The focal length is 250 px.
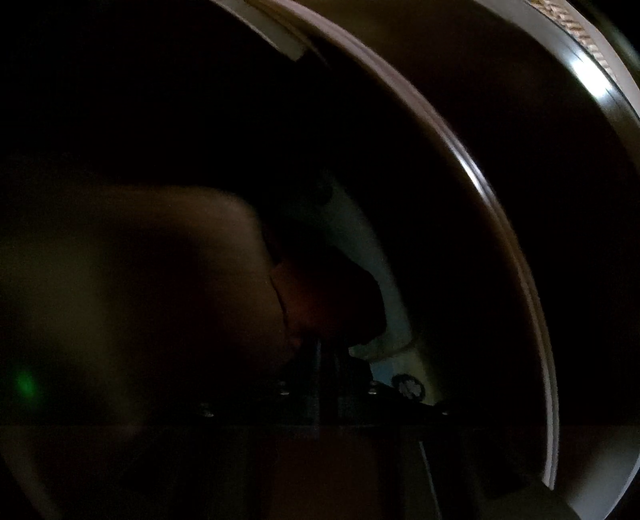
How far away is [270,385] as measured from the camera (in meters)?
0.08

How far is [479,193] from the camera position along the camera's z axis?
69 millimetres

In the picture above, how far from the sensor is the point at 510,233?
6.5 centimetres

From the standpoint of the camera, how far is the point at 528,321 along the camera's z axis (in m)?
0.07

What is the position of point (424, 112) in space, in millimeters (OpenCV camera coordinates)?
(38, -62, 73)

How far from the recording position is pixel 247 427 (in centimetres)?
6.4

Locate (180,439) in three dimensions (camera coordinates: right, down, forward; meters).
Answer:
(-0.044, 0.051, 0.054)

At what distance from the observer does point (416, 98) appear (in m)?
0.07

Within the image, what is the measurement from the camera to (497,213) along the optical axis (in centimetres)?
6.7

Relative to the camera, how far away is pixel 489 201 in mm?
68

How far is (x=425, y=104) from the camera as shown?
0.240ft
